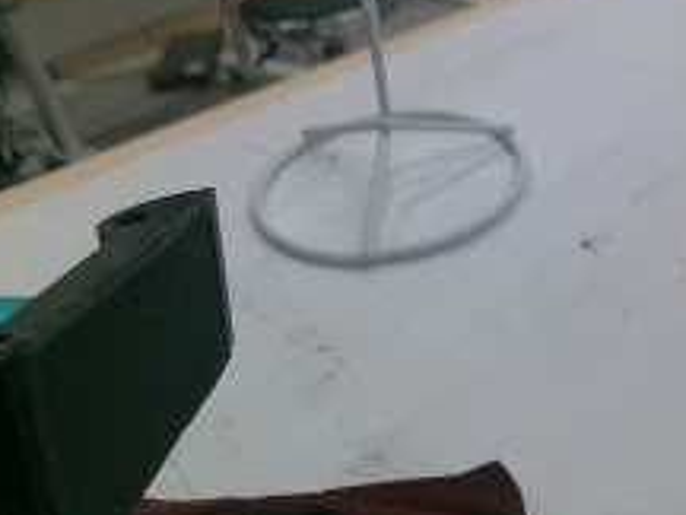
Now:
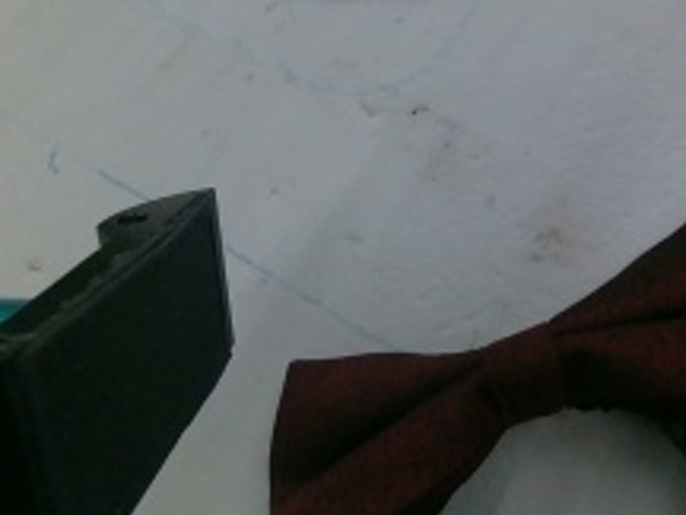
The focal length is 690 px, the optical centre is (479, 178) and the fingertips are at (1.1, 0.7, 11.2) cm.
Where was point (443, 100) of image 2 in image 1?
[344, 345]
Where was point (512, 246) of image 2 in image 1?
[341, 458]
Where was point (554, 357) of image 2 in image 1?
[304, 511]
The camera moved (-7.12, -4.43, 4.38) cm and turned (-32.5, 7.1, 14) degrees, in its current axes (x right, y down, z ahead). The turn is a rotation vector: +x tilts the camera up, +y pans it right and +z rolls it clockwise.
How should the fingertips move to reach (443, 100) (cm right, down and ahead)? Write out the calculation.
Match in image 1: (344, 345)
Lens distortion: small
Corrected for the turn = (344, 345) rotated by (32.5, -7.1, -14) degrees = (246, -14)
Parallax in x = 246 − 443 = -197 px
Pixels from centre = 246 − 479 = -233 px
Depth = (focal length × move right − pixels from centre × move ahead) ÷ parallax = (690 × (-7.12) − (-233) × 4.38) ÷ (-197) = (-4912.8 − (-1020.54)) ÷ (-197) = -3892.26 ÷ (-197) = 19.8 cm
Right of the camera = (x − centre x) × depth ÷ focal length = (443 − 479) × 19.8 ÷ 690 = -1.0 cm
Down from the camera = (y − centre y) × depth ÷ focal length = (100 − 178) × 19.8 ÷ 690 = -2.2 cm
From the fingertips = (right, down, depth) − fingertips = (-1.0, -2.2, 19.8) − (1.1, 0.7, 11.2) = (-2.1, -2.9, 8.6) cm
Between the fingers? no
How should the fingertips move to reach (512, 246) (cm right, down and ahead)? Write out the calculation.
Match in image 1: (341, 458)
Lens distortion: small
Corrected for the turn = (341, 458) rotated by (32.5, -7.1, -14) degrees = (284, 91)
Parallax in x = 284 − 512 = -228 px
Pixels from centre = 284 − 479 = -195 px
Depth = (focal length × move right − pixels from centre × move ahead) ÷ parallax = (690 × (-7.12) − (-195) × 4.38) ÷ (-228) = (-4912.8 − (-854.1)) ÷ (-228) = -4058.7 ÷ (-228) = 17.8 cm
Right of the camera = (x − centre x) × depth ÷ focal length = (512 − 479) × 17.8 ÷ 690 = 0.9 cm
Down from the camera = (y − centre y) × depth ÷ focal length = (246 − 178) × 17.8 ÷ 690 = 1.8 cm
From the fingertips = (right, down, depth) − fingertips = (0.9, 1.8, 17.8) − (1.1, 0.7, 11.2) = (-0.2, 1.1, 6.6) cm
Between the fingers? no
